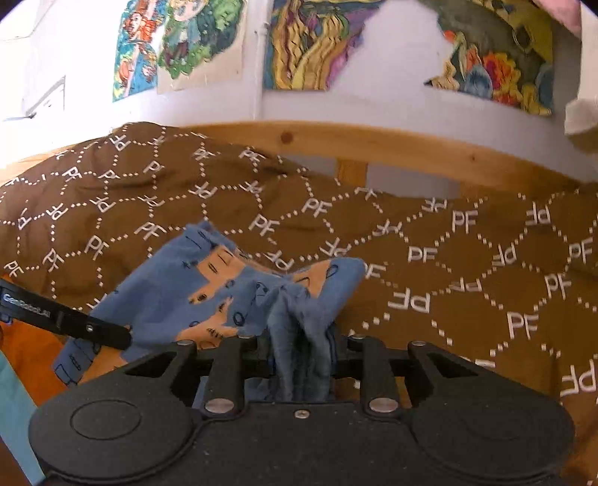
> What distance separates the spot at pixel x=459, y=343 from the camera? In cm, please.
16.6 cm.
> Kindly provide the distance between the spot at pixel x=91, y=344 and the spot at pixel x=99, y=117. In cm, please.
Looks like 89.1 cm.
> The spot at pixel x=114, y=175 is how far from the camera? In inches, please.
The spot at pixel x=114, y=175 sits about 13.1 in away.
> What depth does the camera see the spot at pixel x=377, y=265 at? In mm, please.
Roughly 274 mm.
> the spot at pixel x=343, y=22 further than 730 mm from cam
no
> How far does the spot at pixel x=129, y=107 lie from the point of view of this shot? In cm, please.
I'd estimate 59.3 cm.
